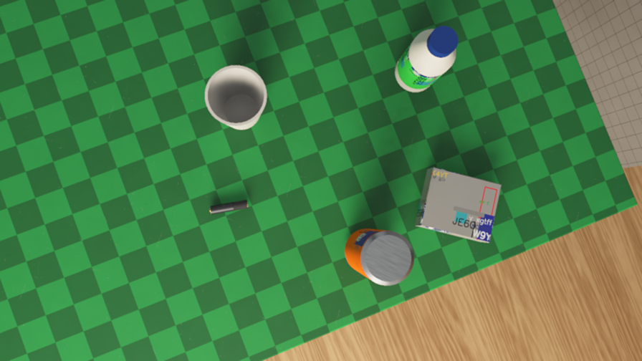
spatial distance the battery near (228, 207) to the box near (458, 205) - 27.3 cm
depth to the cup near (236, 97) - 63.3 cm
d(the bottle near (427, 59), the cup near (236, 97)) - 23.2 cm
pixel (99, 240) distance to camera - 61.2 cm
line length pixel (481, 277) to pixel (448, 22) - 99.8 cm
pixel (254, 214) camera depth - 62.8 cm
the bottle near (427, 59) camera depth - 55.9 cm
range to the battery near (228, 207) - 61.6 cm
